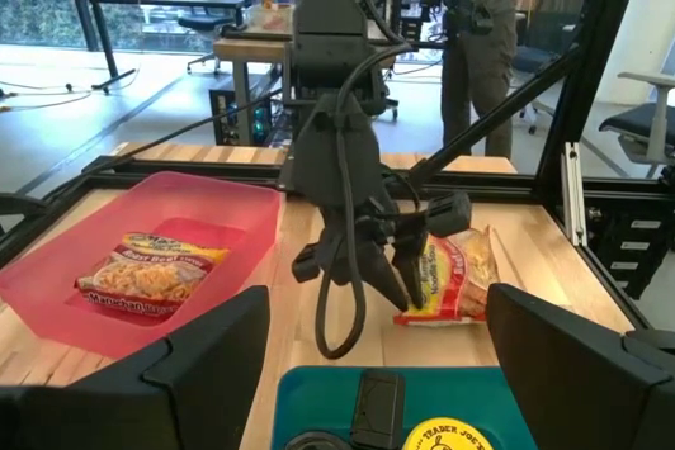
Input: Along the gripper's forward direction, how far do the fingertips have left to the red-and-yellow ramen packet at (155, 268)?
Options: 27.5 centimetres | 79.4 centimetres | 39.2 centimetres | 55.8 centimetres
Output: 27.5 centimetres
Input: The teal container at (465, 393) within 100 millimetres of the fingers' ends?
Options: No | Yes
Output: No
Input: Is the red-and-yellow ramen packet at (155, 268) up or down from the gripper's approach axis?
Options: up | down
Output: down
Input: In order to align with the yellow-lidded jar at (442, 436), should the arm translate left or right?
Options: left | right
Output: right
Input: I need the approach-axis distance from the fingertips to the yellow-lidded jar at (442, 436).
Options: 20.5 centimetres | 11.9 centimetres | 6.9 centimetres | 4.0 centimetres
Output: 6.9 centimetres
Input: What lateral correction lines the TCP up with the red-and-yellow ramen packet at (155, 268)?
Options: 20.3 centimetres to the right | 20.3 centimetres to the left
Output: 20.3 centimetres to the left
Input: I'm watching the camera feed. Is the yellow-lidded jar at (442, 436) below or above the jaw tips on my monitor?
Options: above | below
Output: below
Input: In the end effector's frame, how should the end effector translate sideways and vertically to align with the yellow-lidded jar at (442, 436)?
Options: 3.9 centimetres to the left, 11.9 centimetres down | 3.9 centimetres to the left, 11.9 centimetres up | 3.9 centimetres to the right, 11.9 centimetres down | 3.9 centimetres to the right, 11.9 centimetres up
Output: 3.9 centimetres to the right, 11.9 centimetres down
